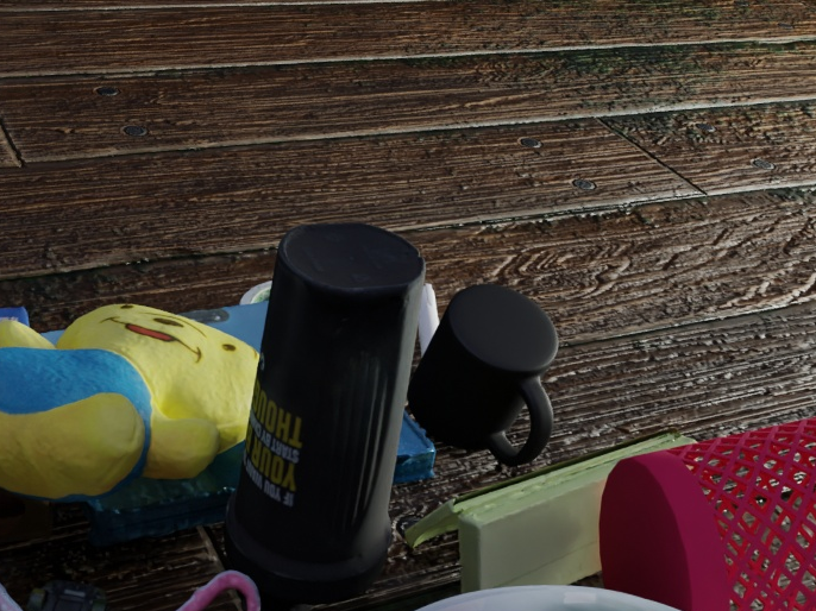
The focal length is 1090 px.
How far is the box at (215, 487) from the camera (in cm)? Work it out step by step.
Endpoints: (87, 515), (429, 440)
Real size ≈ 23.4 cm
Size in the image = √((429 - 87)² + (515 - 440)²) = 350 px
Depth = focal length · real size / size in the image = 1090 · 23.4 / 350 = 72.9 cm
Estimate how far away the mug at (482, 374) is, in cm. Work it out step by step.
Endpoints: (498, 284), (499, 462)
Real size ≈ 12.1 cm
Size in the image = √((499 - 498)² + (462 - 284)²) = 178 px
Depth = focal length · real size / size in the image = 1090 · 12.1 / 178 = 74.1 cm
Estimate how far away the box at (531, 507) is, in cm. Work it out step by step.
Endpoints: (405, 533), (694, 441)
Real size ≈ 18.7 cm
Size in the image = √((694 - 405)² + (533 - 441)²) = 303 px
Depth = focal length · real size / size in the image = 1090 · 18.7 / 303 = 67.3 cm
